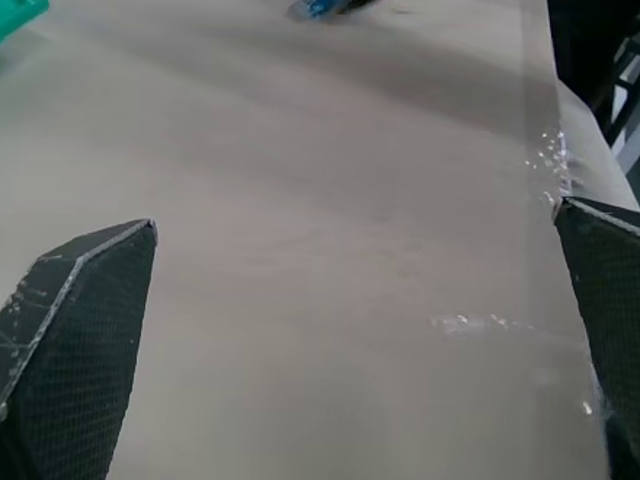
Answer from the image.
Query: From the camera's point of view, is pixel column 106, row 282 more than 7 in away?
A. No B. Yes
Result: A
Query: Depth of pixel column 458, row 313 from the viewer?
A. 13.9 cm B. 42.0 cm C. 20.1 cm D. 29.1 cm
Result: C
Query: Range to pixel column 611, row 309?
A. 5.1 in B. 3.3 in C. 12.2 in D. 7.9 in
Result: B
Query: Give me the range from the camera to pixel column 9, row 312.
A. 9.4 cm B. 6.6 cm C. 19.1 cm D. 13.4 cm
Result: B
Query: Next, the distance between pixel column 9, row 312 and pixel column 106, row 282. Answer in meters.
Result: 0.014 m
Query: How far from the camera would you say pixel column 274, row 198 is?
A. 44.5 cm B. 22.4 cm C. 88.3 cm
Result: B
